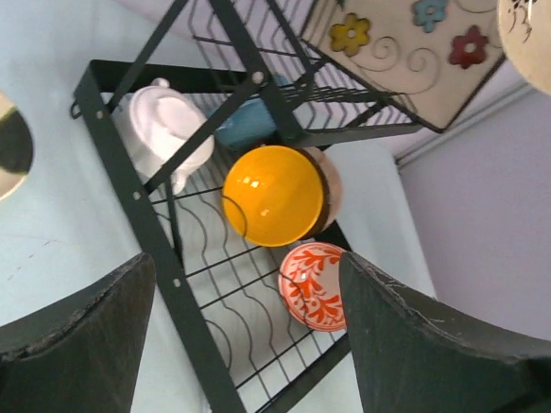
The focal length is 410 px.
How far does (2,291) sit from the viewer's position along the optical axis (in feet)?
1.074

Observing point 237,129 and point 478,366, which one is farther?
point 237,129

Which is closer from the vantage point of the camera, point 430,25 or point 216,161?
point 430,25

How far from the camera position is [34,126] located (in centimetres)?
41.2

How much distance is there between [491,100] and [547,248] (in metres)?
0.331

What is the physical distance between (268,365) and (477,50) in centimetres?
39.0

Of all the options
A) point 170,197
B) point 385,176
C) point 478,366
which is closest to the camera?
point 478,366

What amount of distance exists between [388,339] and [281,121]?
0.205 m

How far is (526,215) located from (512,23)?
65.9 centimetres

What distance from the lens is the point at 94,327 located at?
89 mm

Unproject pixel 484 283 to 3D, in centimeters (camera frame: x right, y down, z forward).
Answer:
(42.8, 15.8, 85.6)

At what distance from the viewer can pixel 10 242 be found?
349mm

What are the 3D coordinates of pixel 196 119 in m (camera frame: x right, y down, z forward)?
(-0.092, -0.100, 0.465)

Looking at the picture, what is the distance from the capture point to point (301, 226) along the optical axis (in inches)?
19.90

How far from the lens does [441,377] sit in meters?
0.072

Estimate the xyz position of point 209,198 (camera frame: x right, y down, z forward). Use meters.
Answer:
(-0.083, -0.009, 0.505)

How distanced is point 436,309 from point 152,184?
0.329 m

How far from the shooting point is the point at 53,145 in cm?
41.7

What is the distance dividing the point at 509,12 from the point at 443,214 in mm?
731

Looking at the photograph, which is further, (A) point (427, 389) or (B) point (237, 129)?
(B) point (237, 129)

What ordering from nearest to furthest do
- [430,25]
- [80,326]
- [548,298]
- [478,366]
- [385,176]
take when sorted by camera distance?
1. [478,366]
2. [80,326]
3. [430,25]
4. [548,298]
5. [385,176]

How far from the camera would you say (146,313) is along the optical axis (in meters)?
0.133

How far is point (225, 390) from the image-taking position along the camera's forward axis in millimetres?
360
